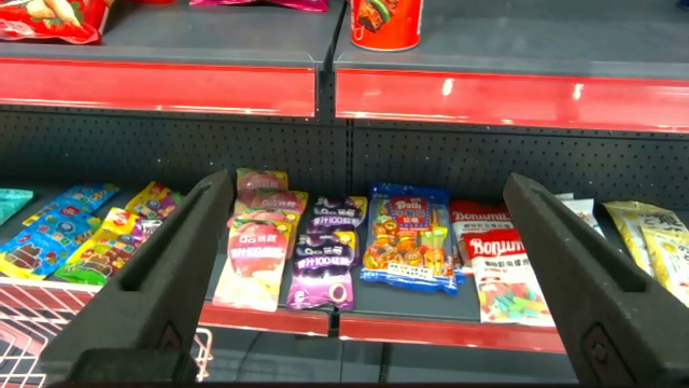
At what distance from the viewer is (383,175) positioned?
2.435 ft

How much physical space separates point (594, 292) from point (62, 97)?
40.4 centimetres

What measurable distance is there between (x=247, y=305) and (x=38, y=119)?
603 millimetres

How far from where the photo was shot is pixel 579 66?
26.9 cm

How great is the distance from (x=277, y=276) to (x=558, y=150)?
0.585 meters

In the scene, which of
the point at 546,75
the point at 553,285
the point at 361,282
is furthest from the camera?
the point at 361,282

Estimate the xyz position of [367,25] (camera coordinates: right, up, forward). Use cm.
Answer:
(1.8, 15.4, 30.1)

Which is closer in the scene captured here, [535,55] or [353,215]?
[535,55]

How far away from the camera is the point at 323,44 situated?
1.036ft

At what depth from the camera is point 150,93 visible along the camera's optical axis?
0.299 m

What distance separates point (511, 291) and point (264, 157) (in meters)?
0.533

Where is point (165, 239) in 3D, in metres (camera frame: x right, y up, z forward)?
(-0.047, -0.010, 0.090)

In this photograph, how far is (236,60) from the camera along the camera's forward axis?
284mm

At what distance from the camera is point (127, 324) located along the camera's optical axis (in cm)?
6.8

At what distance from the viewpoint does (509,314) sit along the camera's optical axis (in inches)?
22.02

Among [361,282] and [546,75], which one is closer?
[546,75]

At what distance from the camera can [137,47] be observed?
311 millimetres
